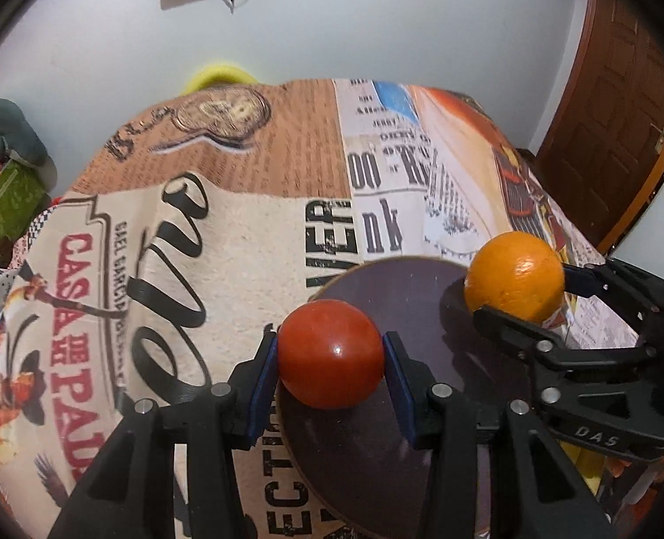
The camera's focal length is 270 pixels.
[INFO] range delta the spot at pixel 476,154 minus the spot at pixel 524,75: -73 cm.
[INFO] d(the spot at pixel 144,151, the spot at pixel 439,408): 33 cm.
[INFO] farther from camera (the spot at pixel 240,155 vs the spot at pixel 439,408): The spot at pixel 240,155.
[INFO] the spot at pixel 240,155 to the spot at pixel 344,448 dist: 27 cm.
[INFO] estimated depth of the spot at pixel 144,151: 22 cm.
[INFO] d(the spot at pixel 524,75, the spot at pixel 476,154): 163 cm.
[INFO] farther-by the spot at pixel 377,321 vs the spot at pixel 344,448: 6 cm.
